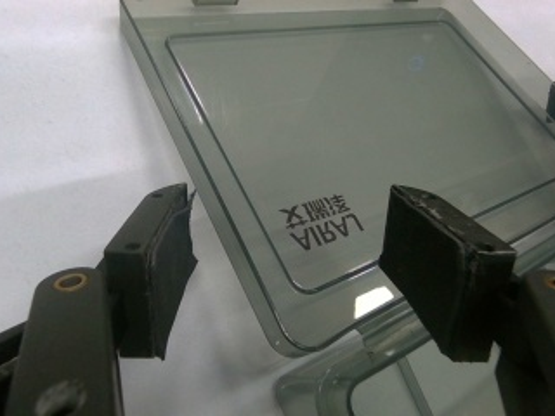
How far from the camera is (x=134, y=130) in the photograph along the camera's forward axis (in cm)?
12.6

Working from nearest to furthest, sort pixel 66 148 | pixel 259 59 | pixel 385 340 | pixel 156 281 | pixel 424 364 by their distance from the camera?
pixel 156 281 < pixel 385 340 < pixel 66 148 < pixel 424 364 < pixel 259 59

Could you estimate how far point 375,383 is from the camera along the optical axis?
12.8 centimetres

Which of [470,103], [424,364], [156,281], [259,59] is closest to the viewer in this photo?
[156,281]

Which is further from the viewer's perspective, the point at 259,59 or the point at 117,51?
the point at 259,59

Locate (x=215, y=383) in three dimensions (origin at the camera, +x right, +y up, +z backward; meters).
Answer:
(-0.018, -0.051, -0.108)

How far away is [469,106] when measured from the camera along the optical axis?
0.681 feet

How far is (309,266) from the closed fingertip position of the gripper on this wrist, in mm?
22

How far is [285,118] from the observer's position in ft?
0.500

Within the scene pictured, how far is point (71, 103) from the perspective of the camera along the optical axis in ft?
0.394

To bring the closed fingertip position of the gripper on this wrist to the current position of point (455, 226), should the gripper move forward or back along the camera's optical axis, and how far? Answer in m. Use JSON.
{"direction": "back", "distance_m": 0.036}

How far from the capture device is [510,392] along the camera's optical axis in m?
0.065

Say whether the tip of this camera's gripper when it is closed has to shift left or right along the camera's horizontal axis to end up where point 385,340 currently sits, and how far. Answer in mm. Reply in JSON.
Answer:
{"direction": "right", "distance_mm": 23}

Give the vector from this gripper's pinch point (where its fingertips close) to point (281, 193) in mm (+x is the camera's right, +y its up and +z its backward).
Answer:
(0, 7, -19)

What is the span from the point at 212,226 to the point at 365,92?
10.5 centimetres

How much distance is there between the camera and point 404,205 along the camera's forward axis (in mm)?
88

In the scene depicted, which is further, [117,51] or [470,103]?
[470,103]

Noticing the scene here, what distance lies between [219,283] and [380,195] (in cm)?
7.6

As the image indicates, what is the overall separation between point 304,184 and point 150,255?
82mm

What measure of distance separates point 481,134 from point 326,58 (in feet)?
0.298

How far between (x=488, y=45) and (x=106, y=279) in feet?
0.823

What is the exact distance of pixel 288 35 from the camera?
0.173 meters

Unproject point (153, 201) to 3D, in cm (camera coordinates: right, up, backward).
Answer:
(-2.9, 0.1, -8.5)

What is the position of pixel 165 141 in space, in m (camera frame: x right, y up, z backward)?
(-0.039, 0.023, -0.129)

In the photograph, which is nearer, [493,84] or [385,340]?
[385,340]

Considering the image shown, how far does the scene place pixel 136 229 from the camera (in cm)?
7.2

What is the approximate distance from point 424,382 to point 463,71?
171mm
